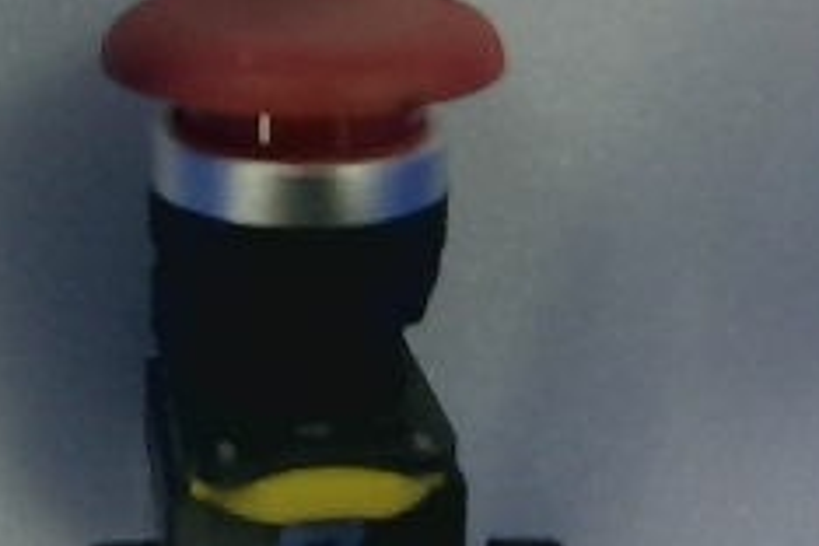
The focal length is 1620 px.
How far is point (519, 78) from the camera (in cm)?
19.0
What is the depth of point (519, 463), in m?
0.202
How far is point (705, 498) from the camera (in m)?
0.203
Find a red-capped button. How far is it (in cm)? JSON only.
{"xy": [271, 68], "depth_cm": 14.6}
